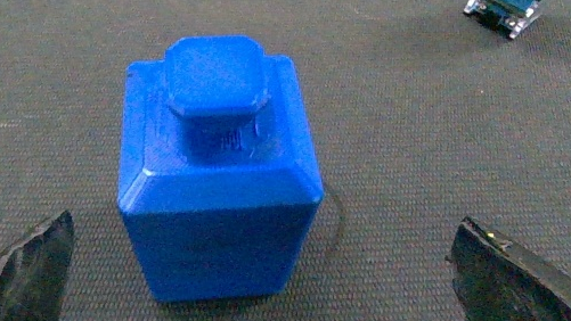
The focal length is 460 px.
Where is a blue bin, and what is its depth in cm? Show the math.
Location: (220, 188)
Edges: (120, 173), (316, 160)
Span in pixels = √((316 − 120)² + (173 − 160)²) = 196 px
Actual span ≈ 4.4 cm
Distance = focal length × actual span ÷ span in pixels = 460 × 4.4 ÷ 196 = 10.3 cm
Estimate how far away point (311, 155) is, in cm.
10.5
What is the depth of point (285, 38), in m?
0.237
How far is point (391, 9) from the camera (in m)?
0.253
